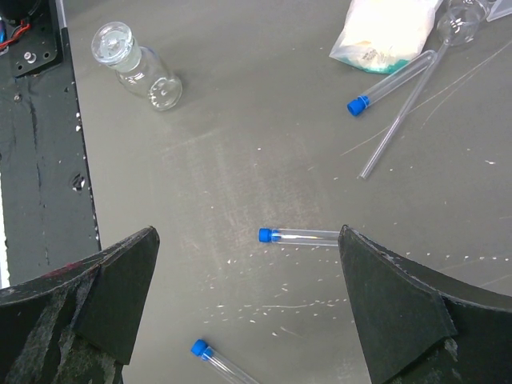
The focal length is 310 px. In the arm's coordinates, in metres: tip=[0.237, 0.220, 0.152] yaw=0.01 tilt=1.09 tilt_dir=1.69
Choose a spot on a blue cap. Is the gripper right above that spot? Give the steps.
Blue cap: pixel (356, 106)
Going straight down, the gripper lands at: (283, 247)
Gap right in the image ≈ 0.070 m
Gap up in the image ≈ 0.124 m
Image right, in the arm's axes = (cos(yaw), sin(yaw)) = (cos(0.01), sin(0.01)) = (1.000, 0.010)
Image up, in the arm's axes = (-sin(yaw), cos(yaw)) = (-0.010, 1.000)
Move = gap right * image right + gap up * image up = 0.070 * (1.000, 0.010) + 0.124 * (-0.010, 1.000) = (0.069, 0.125) m
Target = tip + move = (0.237, 0.220) + (0.069, 0.125) = (0.306, 0.345) m
Distance to move = sqrt(0.069^2 + 0.125^2) = 0.143 m
Lined up (within 0.02 m)? 0.143 >= 0.02, so no
